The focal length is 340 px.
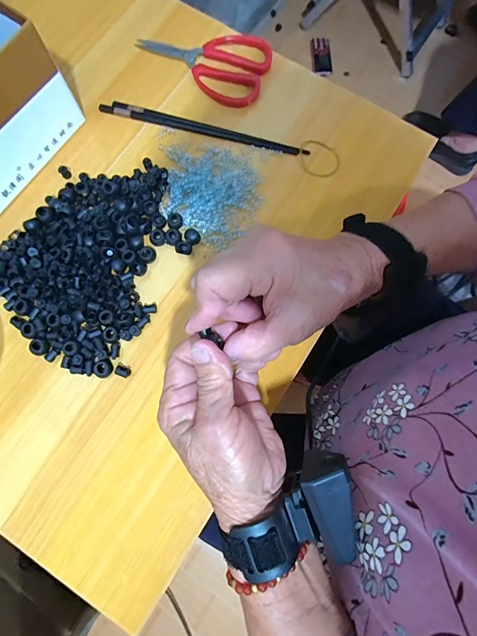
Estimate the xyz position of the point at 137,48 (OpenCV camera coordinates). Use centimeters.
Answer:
(-12.6, -33.6, 42.6)

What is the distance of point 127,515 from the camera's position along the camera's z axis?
31.5 cm

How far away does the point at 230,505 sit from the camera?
0.210 m

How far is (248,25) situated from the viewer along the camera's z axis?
0.996m

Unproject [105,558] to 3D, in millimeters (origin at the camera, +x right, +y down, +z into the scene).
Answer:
(-120, 218, 309)

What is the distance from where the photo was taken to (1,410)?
33.3cm

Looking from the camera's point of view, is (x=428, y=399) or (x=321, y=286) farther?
(x=428, y=399)

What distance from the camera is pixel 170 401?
0.234 m

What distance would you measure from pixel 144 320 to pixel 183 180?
15.8 cm

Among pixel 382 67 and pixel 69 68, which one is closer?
pixel 69 68

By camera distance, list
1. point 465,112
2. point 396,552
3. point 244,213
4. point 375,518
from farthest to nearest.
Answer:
point 465,112
point 244,213
point 375,518
point 396,552

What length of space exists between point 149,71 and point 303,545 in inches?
20.55

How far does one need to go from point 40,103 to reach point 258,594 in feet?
1.539

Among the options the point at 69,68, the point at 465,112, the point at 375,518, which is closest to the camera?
the point at 375,518

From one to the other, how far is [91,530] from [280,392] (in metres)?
0.216

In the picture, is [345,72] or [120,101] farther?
[345,72]

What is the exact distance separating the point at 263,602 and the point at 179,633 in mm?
740

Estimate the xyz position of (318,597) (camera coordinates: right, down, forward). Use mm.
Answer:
(53, 186, 226)

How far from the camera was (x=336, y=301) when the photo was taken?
0.728 feet

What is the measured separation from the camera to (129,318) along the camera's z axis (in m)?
0.343

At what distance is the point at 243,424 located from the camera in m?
0.215

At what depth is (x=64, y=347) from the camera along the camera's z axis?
33.7 cm

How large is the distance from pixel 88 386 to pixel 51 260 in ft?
0.435
